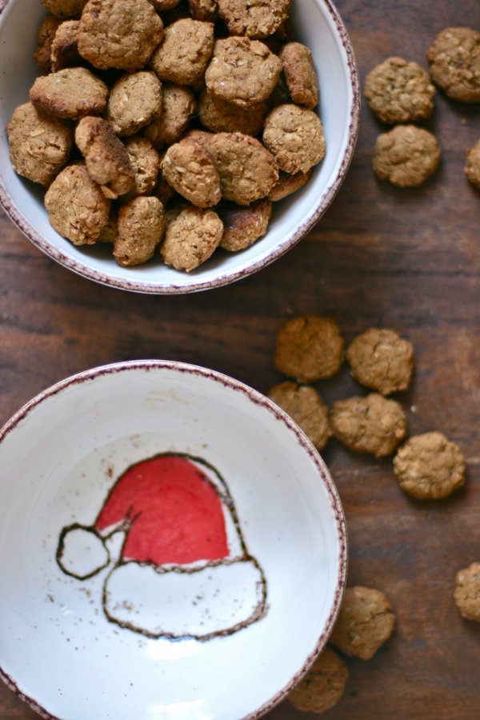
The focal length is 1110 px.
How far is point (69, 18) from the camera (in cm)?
45.6
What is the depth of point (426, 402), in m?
0.524
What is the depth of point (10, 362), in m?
0.519
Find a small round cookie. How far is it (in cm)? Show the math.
Location: (38, 144)
Edge pixels: (22, 105), (51, 181)
Apparent size = √((51 - 22)² + (181 - 105)²) = 81 px
Actual size ≈ 3.3 cm
Depth = focal length · actual size / apparent size = 1110 · 3.3 / 81 = 45.2 cm
